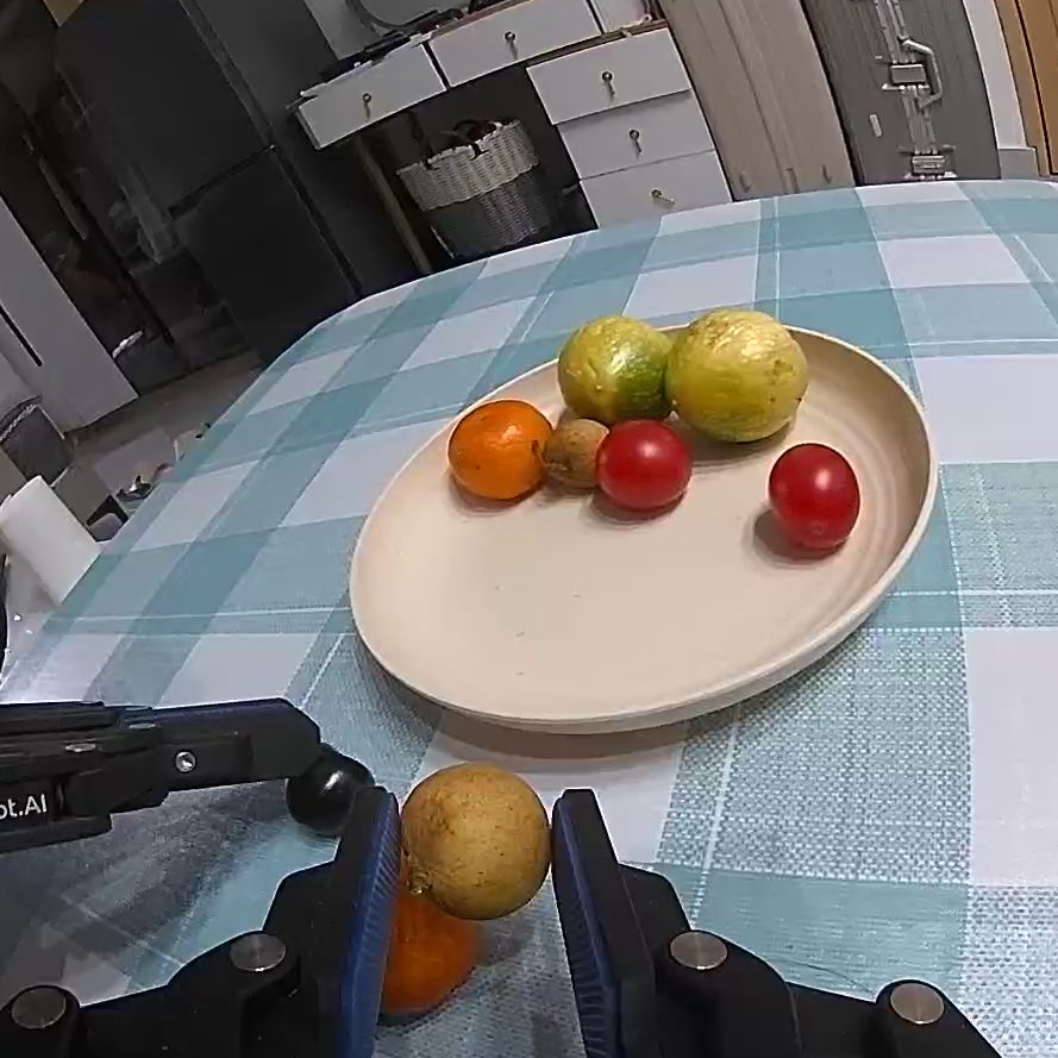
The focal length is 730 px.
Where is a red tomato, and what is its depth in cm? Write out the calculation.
Position in the image: (639, 459)
Endpoints: (595, 465), (690, 465)
Span in pixels = 690 - 595 = 95 px
Real span ≈ 3.1 cm
Distance = focal length * real span / span in pixels = 730 * 3.1 / 95 = 23.8 cm
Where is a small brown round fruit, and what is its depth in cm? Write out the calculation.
Position in the image: (474, 825)
Endpoints: (475, 764), (475, 919)
Span in pixels = 919 - 764 = 155 px
Real span ≈ 2.7 cm
Distance = focal length * real span / span in pixels = 730 * 2.7 / 155 = 12.7 cm
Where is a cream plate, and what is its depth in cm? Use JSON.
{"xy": [553, 611], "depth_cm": 23.0}
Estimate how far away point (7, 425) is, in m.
1.445
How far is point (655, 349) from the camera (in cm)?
24.5
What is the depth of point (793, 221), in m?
0.386
